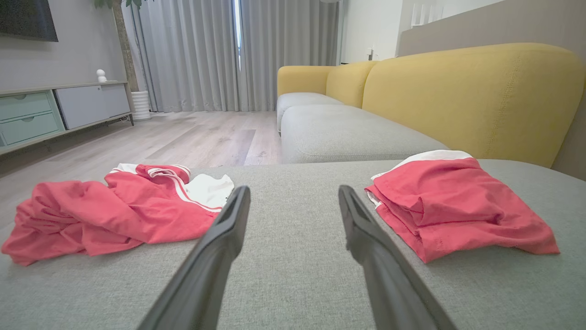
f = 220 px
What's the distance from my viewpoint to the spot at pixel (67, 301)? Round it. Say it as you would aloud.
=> Nineteen centimetres
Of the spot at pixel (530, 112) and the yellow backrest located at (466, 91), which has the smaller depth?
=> The spot at pixel (530, 112)
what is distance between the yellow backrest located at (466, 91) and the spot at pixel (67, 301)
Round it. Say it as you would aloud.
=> One hundred six centimetres
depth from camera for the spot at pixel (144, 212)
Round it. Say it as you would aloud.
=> Twenty-seven centimetres
